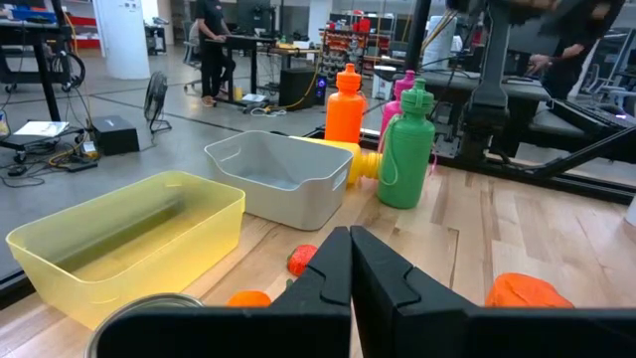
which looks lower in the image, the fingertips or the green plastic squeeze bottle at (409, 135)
the fingertips
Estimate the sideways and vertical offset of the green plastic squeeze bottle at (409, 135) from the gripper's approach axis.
11.7cm to the right, 4.0cm down
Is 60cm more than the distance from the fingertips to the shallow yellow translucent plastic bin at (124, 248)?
yes
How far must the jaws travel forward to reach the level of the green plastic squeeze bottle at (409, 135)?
roughly 36.5cm
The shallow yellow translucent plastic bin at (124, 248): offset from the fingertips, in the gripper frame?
23.3cm to the left, 13.8cm down, 21.7cm forward
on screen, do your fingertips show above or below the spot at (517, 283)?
above
